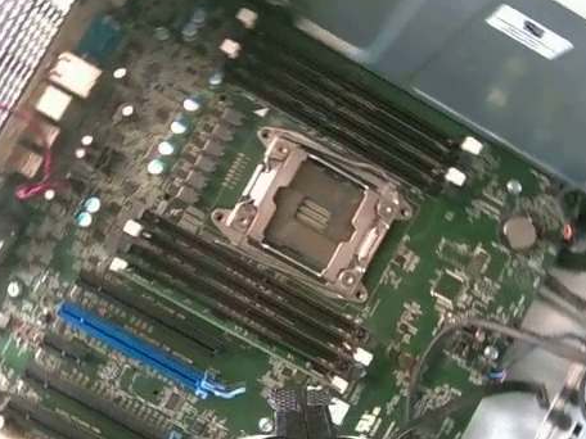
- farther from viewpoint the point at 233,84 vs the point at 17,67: point at 233,84
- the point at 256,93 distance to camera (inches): 11.7
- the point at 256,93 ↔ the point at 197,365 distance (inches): 6.4
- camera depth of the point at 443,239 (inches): 12.1
